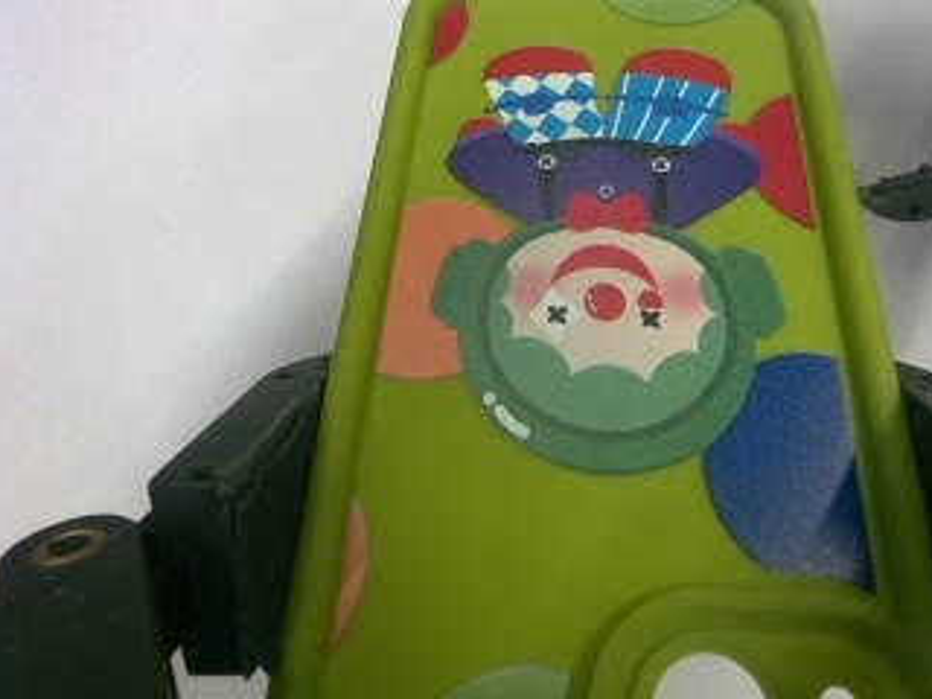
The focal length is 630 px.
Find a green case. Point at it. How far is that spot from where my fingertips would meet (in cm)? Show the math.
Where the fingertips would meet: pixel (592, 391), depth ≈ 11.4 cm
Green case: pixel (613, 493), depth ≈ 7.6 cm
Ahead = object depth − fingertip depth = 7.6 − 11.4 = -3.8 cm
Right of the fingertips ≈ -0.1 cm
Down from the fingertips ≈ 1.0 cm
Distance = √(ahead² + right² + down²) = √((-3.8)² + (-0.1)² + 1.0²) = 3.9 cm
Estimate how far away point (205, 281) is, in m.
0.197
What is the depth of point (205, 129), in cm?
21.9
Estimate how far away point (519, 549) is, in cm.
7.3
